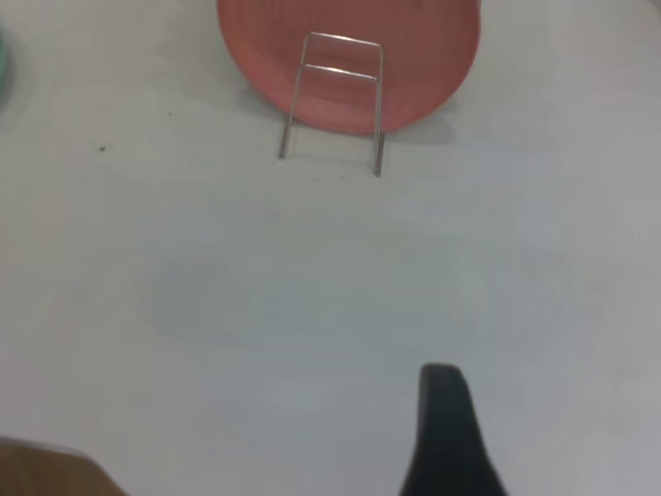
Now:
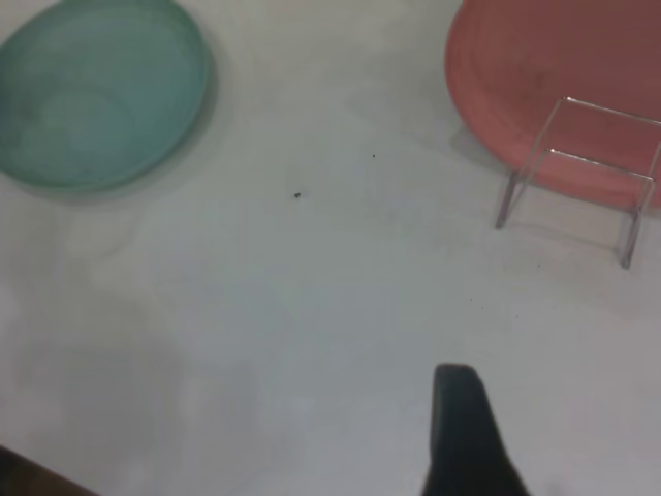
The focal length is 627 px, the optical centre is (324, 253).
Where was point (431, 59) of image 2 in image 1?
[211, 42]
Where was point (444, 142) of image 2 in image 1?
[230, 100]
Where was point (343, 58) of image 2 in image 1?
[135, 42]
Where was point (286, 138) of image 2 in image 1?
[89, 105]
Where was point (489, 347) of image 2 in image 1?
[284, 244]
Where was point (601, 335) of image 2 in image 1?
[366, 223]
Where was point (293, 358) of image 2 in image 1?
[115, 275]
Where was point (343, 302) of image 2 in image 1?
[157, 226]
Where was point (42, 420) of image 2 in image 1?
out of view
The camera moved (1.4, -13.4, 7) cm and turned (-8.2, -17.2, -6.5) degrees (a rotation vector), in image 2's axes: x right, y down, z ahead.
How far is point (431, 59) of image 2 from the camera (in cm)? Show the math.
Same point in image 1: (211, 42)
Lens distortion: small
Corrected for the turn = (211, 42) rotated by (8.2, 17.2, 6.5) degrees = (431, -65)
Disparity in y = -65 - 59 = -124 px
Pixels from centre = -65 - 253 = -318 px
Depth = (focal length × move down - pixels from centre × move ahead) / disparity = (627 × (-13.4) - (-318) × 7) / (-124) = (-8401.8 - (-2226)) / (-124) = -6175.8 / (-124) = 49.8 cm
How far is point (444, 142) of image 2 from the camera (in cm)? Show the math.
Same point in image 1: (230, 100)
Lens distortion: small
Corrected for the turn = (230, 100) rotated by (8.2, 17.2, 6.5) degrees = (444, 0)
Disparity in y = 0 - 142 = -142 px
Pixels from centre = 0 - 253 = -253 px
Depth = (focal length × move down - pixels from centre × move ahead) / disparity = (627 × (-13.4) - (-253) × 7) / (-142) = (-8401.8 - (-1771)) / (-142) = -6630.8 / (-142) = 46.7 cm
